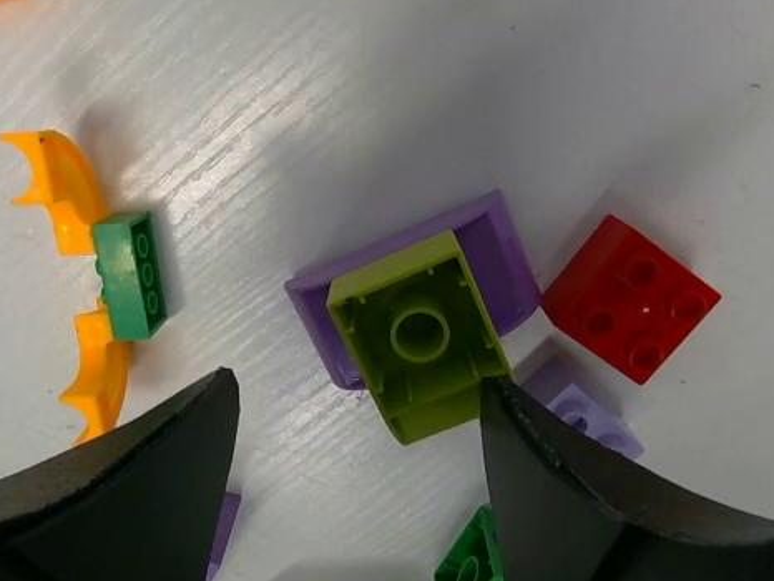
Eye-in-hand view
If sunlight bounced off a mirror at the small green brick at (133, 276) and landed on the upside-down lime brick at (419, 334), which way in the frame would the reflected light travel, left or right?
Right.

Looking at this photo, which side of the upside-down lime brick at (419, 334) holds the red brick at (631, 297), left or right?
Right.

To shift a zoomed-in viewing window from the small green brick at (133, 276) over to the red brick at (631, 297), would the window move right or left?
Right.

